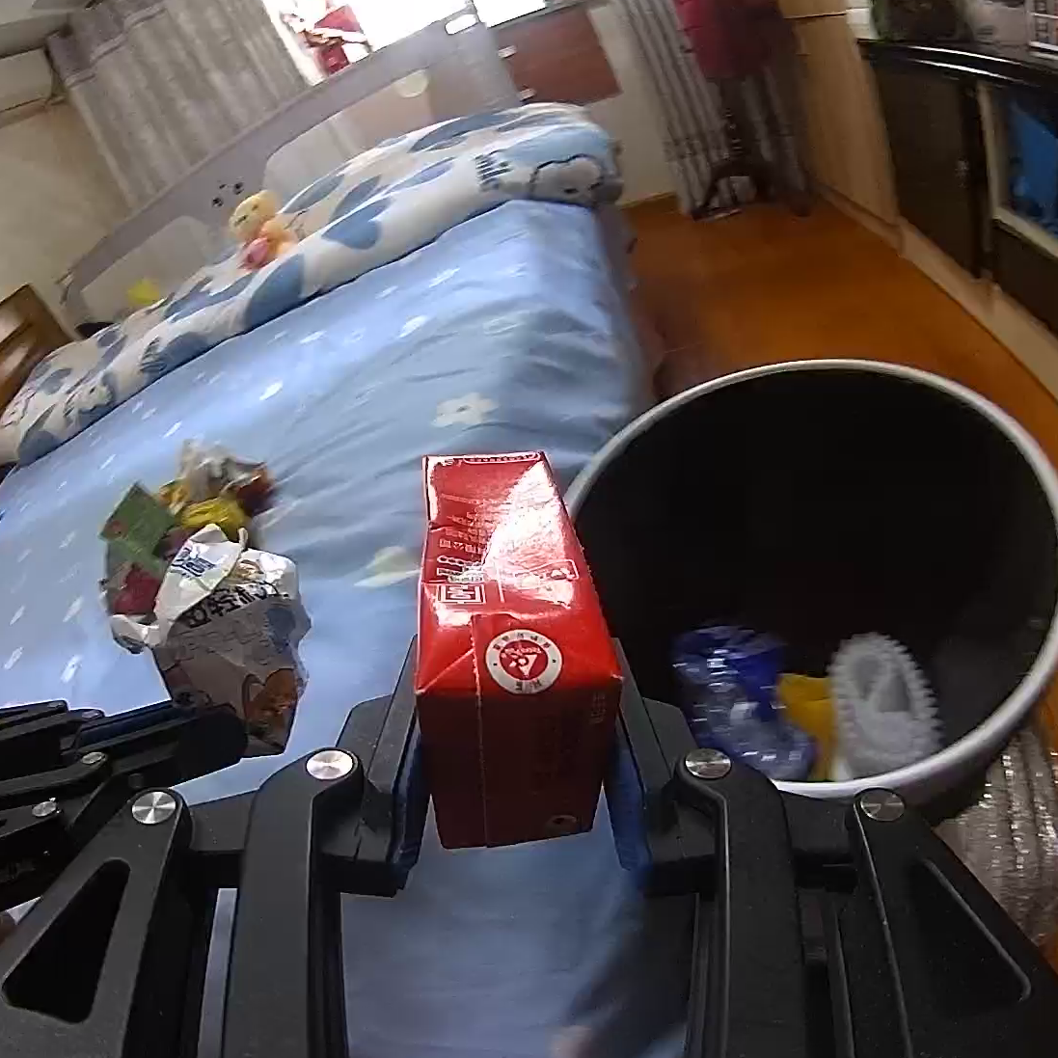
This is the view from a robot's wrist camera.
What is the distance between the blue wrapper at (721, 677) and the plush toy at (258, 219), measured point to point? Round it.
Around 1.36 meters.
Is the red milk carton small enough across to fit a 0.056 meters opening? Answer yes or no.
Yes.
I'd like the distance from the camera to the plush toy. Round it.
Around 1.18 meters.
